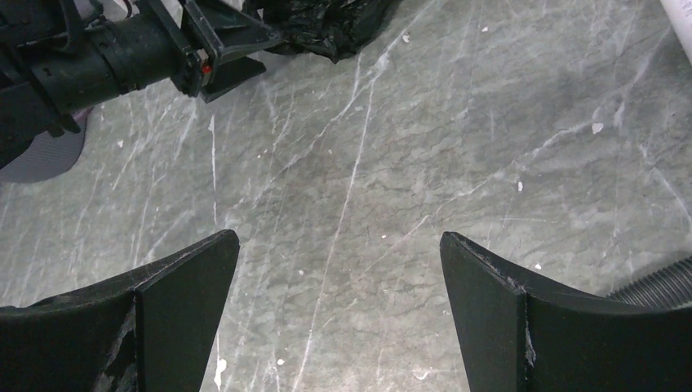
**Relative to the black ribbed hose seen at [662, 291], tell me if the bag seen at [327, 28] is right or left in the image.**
Left.

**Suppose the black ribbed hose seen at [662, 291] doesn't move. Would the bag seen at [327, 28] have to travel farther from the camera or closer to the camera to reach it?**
Closer.

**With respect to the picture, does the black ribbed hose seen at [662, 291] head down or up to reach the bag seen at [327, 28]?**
Up.

